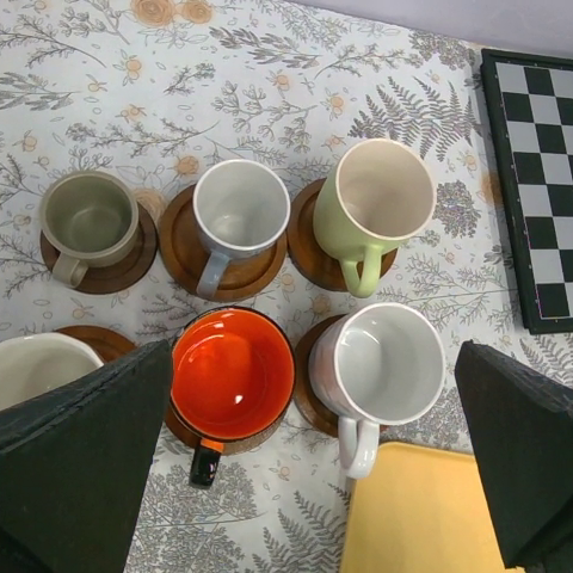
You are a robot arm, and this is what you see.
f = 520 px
| the dark-brown coaster located at (250,273) sideways distance from gripper | 0.060 metres to the left |
| the white cup located at (376,361) along-axis distance ahead of gripper | 0.168 metres |
| the white cup located at (376,361) L/R of the jaws | Right |
| forward gripper travel left to the pale green cup located at (376,196) | 0.270 metres |
| the orange-red cup located at (232,355) approach depth from fingertips | 0.149 metres |
